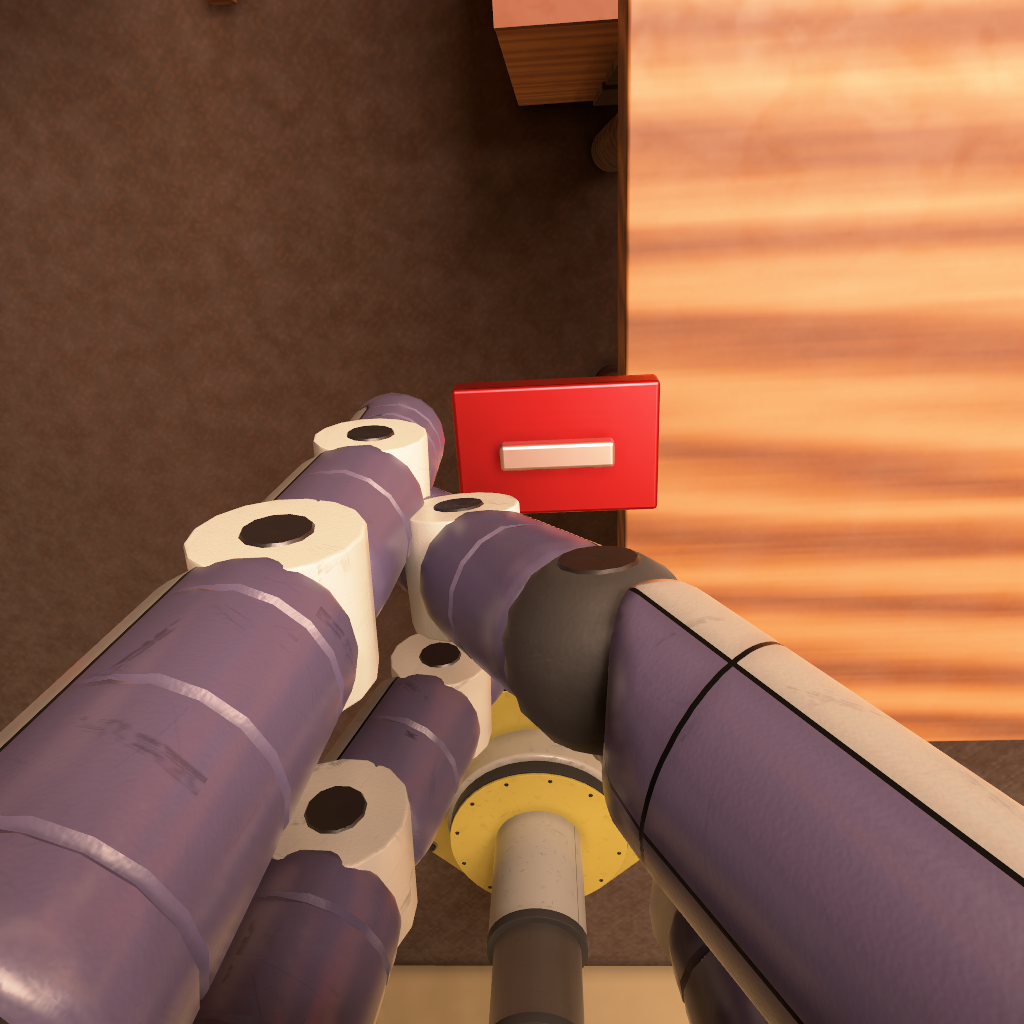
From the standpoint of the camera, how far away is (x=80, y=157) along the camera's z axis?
3.649 ft

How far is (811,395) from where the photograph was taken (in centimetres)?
40.5

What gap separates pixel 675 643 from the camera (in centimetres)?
8.6

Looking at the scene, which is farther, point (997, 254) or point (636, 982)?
point (636, 982)

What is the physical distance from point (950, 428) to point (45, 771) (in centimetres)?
45.4

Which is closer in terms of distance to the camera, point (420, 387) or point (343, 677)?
point (343, 677)

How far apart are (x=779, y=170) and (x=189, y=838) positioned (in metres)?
0.390

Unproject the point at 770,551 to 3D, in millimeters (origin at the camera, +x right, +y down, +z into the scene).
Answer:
(158, 24, 445)

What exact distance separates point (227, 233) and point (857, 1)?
3.405 ft

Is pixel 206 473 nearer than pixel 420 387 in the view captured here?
No

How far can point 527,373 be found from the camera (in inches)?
47.98

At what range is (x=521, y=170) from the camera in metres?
1.094

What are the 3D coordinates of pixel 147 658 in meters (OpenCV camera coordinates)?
(-0.042, 0.017, 0.083)

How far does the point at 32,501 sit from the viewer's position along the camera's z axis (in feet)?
4.442

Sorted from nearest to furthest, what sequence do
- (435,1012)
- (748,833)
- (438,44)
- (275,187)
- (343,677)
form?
(748,833) < (343,677) < (438,44) < (275,187) < (435,1012)

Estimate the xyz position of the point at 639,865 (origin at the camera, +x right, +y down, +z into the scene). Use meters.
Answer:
(0.292, 0.811, 1.669)

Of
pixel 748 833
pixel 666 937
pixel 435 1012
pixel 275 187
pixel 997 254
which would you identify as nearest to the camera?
pixel 748 833

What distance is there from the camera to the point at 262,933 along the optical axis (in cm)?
11.6

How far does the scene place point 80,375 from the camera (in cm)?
125.2

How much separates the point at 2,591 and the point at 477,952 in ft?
4.490

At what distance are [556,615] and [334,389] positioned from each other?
120.6 centimetres

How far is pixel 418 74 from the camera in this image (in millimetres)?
1049

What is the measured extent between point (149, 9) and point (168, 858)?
1310mm
